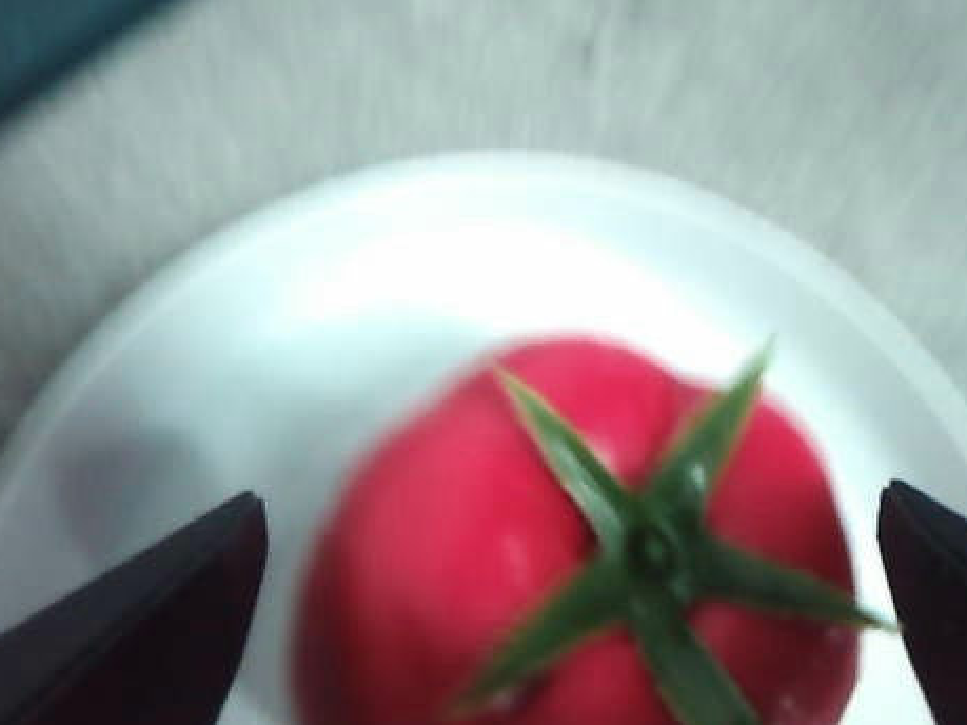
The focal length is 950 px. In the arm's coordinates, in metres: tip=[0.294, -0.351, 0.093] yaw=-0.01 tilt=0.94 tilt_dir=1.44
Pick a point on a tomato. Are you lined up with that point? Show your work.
Tomato: pixel (582, 601)
Going straight down, the gripper lands at: (583, 513)
Error right in the image ≈ -0.001 m
Error up in the image ≈ -0.013 m
Image right, in the arm's axes = (cos(yaw), sin(yaw)) = (cos(-0.01), sin(-0.01)) = (1.000, -0.010)
Image up, in the arm's axes = (-sin(yaw), cos(yaw)) = (0.010, 1.000)
Move = error right * image right + error up * image up = -0.001 * (1.000, -0.010) + (-0.013) * (0.010, 1.000) = (-0.001, -0.013) m
Goal = tip + move = (0.294, -0.351) + (-0.001, -0.013) = (0.293, -0.364) m
Distance to move = sqrt((-0.001)^2 + (-0.013)^2) = 0.013 m
Lined up (within 0.02 m)? 0.013 < 0.02, so yes
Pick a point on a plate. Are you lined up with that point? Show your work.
Plate: pixel (416, 262)
Going straight down, the gripper lands at: (583, 513)
Error right in the image ≈ -0.027 m
Error up in the image ≈ 0.068 m
Image right, in the arm's axes = (cos(yaw), sin(yaw)) = (cos(-0.01), sin(-0.01)) = (1.000, -0.010)
Image up, in the arm's axes = (-sin(yaw), cos(yaw)) = (0.010, 1.000)
Move = error right * image right + error up * image up = -0.027 * (1.000, -0.010) + 0.068 * (0.010, 1.000) = (-0.026, 0.068) m
Goal = tip + move = (0.294, -0.351) + (-0.026, 0.068) = (0.268, -0.283) m
Distance to move = sqrt((-0.026)^2 + 0.068^2) = 0.073 m
Lined up (within 0.02 m)? 0.073 >= 0.02, so no
